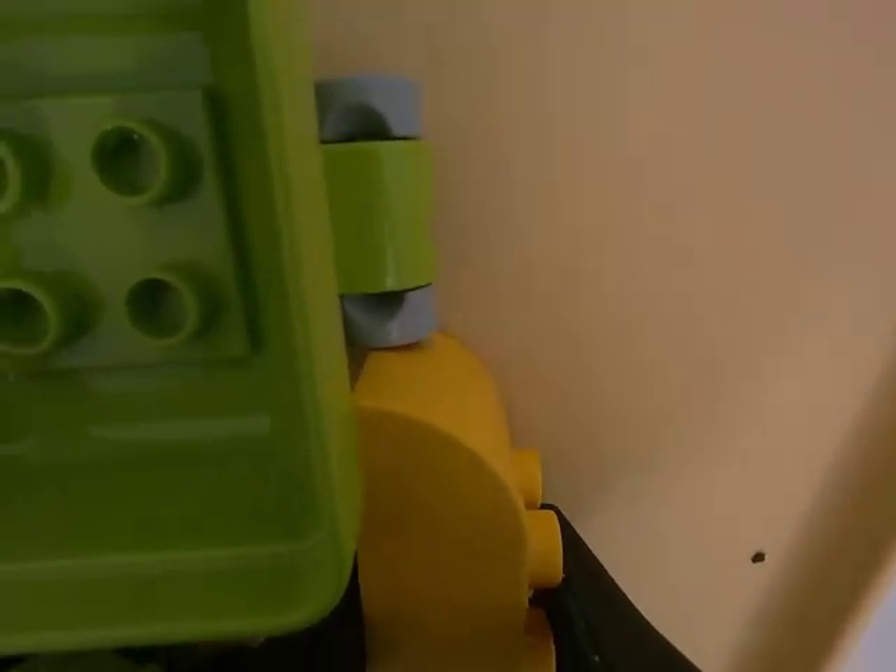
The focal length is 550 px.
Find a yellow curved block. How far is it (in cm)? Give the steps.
Pixel: (443, 549)
Edge pixels: (364, 505), (522, 502)
Size in the image = √((522 - 364)² + (505 - 502)²) = 158 px
True size ≈ 1.9 cm
Depth = focal length × true size / size in the image = 550 × 1.9 / 158 = 6.6 cm
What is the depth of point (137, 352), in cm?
6.5
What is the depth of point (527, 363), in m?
0.091
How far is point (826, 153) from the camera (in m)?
0.083
